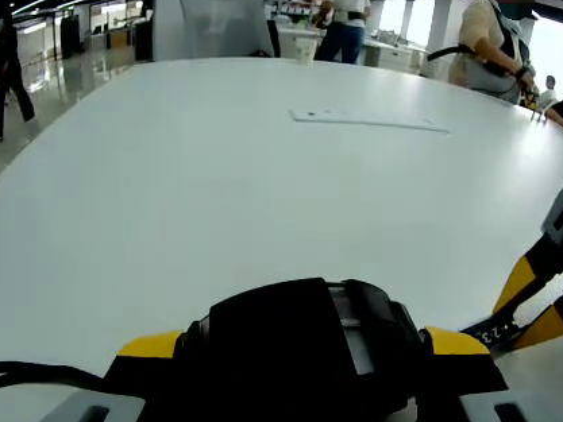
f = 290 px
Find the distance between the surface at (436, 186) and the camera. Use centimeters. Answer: 29.8 centimeters
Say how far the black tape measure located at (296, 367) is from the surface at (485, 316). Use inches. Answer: 7.1 inches
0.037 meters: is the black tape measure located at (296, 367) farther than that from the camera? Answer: Yes
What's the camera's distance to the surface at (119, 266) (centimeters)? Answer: 20.0 centimeters
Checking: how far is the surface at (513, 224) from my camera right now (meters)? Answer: 0.244 meters
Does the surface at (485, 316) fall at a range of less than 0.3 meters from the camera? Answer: Yes
